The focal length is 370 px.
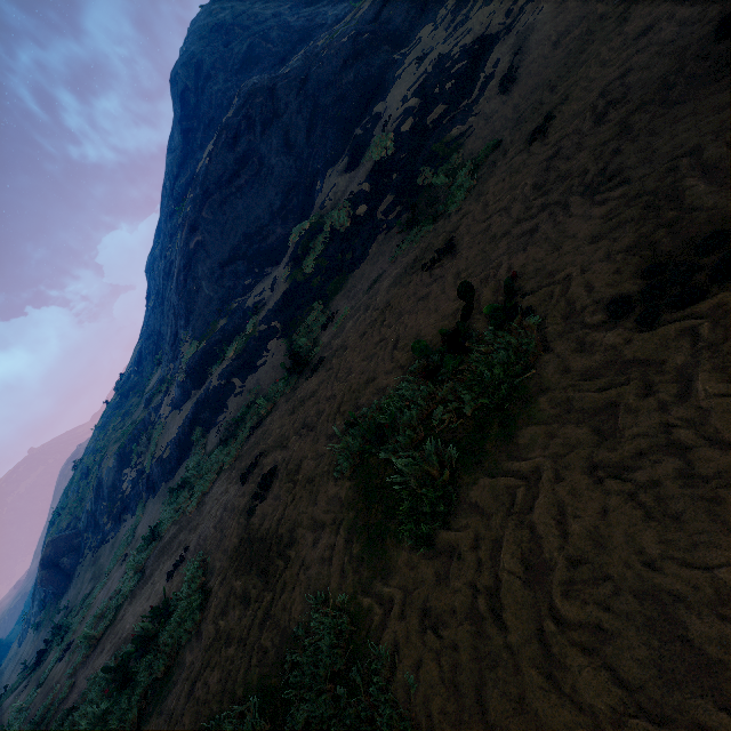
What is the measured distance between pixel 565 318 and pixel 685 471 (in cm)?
163

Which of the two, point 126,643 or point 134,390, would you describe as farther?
point 134,390

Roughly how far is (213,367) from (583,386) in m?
17.7

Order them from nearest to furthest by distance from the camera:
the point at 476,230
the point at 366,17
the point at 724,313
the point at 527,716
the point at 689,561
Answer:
the point at 689,561 → the point at 527,716 → the point at 724,313 → the point at 476,230 → the point at 366,17

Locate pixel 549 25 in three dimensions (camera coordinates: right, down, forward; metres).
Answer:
(4.39, -8.08, 8.70)

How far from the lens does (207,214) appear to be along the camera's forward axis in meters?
21.8

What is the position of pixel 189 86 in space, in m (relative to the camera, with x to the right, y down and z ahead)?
(-15.47, -24.47, 32.03)

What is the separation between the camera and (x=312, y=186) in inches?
738

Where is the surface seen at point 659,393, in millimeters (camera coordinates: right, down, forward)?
(1649, 157, 2049)

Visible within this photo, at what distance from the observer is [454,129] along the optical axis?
10641 millimetres

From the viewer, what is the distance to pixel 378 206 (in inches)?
492

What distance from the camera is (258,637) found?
374cm

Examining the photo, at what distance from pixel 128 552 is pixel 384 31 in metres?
24.9

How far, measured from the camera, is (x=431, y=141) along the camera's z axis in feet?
36.9

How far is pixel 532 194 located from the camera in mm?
5199

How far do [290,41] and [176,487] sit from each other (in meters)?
31.0

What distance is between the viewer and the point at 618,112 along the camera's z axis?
4.64 meters

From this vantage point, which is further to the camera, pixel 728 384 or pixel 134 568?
pixel 134 568

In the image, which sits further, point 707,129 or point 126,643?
point 126,643

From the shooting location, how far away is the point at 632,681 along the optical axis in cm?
144

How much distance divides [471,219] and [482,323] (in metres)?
3.56

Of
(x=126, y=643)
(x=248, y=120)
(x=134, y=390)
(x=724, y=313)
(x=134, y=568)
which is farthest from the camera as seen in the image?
(x=134, y=390)

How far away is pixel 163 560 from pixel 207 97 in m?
35.5
